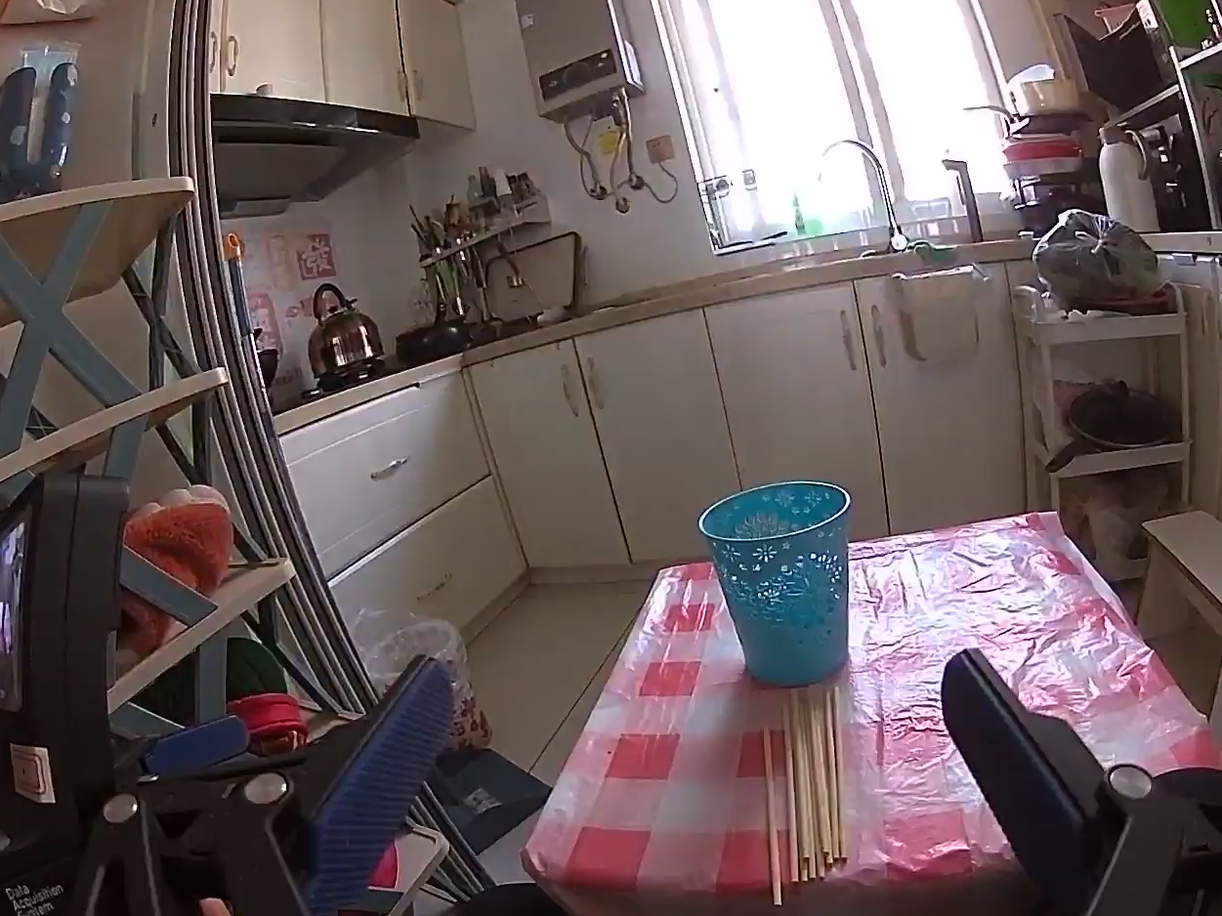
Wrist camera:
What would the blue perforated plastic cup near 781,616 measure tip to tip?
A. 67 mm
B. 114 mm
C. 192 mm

C

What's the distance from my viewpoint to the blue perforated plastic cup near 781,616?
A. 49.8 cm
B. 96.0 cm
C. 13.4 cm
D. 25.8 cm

A

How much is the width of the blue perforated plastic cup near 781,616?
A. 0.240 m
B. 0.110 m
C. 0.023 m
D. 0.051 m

B

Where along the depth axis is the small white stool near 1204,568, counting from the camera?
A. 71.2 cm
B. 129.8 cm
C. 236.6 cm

A

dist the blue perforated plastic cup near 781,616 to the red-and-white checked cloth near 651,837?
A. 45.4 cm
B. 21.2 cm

B

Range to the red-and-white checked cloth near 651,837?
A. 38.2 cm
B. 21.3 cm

A

